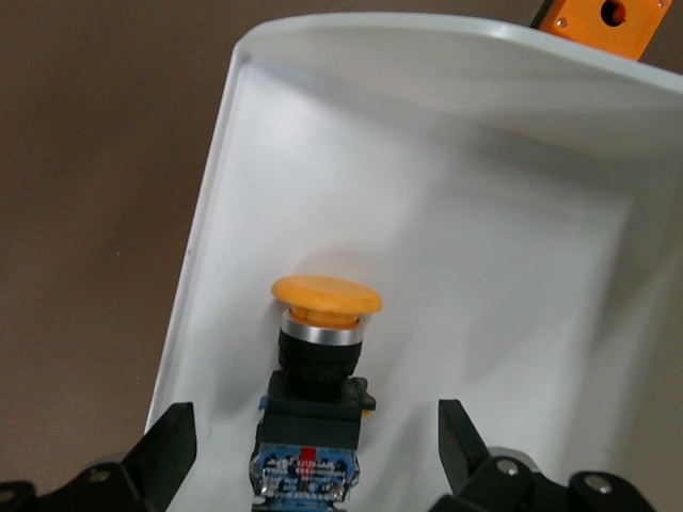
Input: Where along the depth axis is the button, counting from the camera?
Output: 13 centimeters.
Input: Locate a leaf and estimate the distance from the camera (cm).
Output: I can't spot any leaf.
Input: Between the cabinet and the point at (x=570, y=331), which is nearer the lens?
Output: I don't see any cabinet in this image.
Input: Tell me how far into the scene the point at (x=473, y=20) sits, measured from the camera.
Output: 11 centimeters.
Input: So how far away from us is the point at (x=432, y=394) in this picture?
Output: 17 centimeters.
